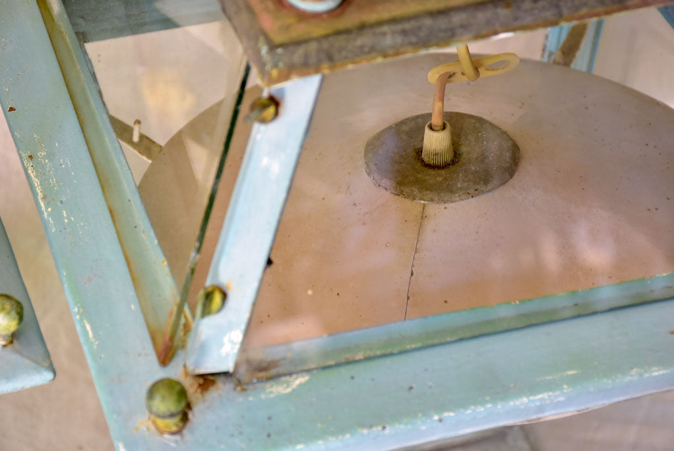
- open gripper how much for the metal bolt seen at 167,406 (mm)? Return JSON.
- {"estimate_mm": 17}
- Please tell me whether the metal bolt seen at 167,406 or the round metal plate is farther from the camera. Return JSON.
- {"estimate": "round metal plate"}
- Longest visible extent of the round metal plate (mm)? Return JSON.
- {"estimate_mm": 93}
